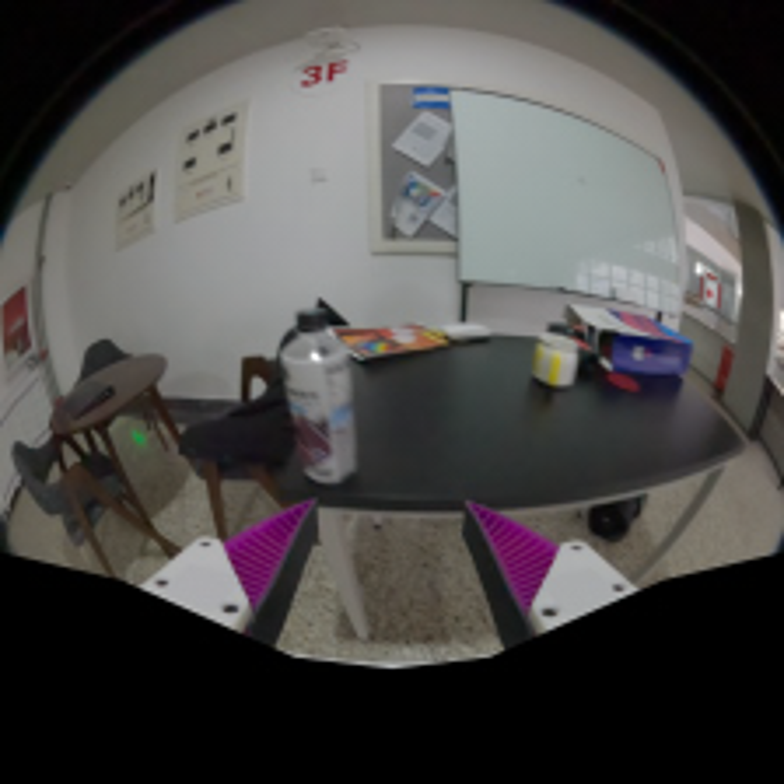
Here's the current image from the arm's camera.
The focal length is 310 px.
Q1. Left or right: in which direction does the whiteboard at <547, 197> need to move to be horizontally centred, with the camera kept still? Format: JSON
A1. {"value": "left"}

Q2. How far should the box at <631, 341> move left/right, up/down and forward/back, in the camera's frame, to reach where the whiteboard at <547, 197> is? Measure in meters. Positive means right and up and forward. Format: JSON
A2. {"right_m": -0.010, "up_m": 0.618, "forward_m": 0.295}

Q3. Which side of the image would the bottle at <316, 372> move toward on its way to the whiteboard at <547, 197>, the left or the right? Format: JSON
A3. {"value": "right"}

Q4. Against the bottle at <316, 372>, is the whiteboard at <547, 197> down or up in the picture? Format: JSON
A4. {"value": "up"}

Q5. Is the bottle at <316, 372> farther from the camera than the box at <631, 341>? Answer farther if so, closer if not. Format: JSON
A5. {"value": "closer"}

